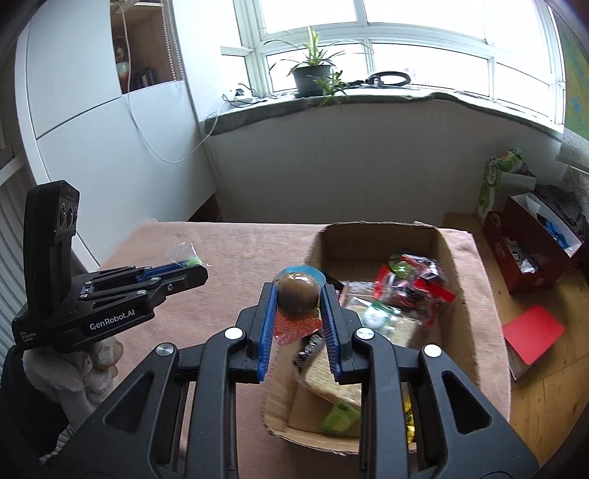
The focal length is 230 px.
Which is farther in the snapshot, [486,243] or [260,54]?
[260,54]

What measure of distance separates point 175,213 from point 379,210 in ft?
2.494

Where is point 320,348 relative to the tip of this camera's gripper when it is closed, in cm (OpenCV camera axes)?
(2.3, 7.3, 6.6)

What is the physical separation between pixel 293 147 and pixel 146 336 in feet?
2.312

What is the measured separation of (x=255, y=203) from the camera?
95.0 cm

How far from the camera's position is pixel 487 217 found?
22.75 inches

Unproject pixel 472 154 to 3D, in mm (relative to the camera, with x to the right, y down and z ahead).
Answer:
(620, -274, 583)

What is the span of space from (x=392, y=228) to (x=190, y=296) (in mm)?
315

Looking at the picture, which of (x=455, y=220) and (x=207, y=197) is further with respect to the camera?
(x=207, y=197)

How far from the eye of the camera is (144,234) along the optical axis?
1.663ft

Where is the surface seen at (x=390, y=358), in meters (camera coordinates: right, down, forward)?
(0.032, 0.042, 0.062)

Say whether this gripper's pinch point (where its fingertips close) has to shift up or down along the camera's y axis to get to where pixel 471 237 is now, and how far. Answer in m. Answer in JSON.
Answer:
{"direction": "up", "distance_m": 0.028}

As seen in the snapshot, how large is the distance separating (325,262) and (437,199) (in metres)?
0.667

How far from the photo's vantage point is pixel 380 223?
0.935 ft

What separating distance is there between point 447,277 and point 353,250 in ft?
0.450

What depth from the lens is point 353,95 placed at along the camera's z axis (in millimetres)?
598

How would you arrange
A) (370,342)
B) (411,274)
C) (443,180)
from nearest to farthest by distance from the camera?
1. (370,342)
2. (411,274)
3. (443,180)

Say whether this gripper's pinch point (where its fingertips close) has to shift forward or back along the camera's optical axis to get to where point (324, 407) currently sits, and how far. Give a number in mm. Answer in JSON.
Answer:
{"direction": "forward", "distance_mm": 39}

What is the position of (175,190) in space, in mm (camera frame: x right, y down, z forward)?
(-429, -152, 724)

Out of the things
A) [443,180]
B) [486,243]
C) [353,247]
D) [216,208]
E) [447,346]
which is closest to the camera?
[447,346]

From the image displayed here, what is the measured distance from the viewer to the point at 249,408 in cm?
18.0

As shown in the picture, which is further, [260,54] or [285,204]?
[260,54]

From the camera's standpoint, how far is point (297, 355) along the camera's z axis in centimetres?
19.9

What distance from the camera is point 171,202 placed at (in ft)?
2.329

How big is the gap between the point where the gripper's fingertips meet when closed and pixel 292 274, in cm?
1.3

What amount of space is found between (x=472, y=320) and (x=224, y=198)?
0.982m

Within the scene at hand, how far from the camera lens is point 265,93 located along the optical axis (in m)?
1.311
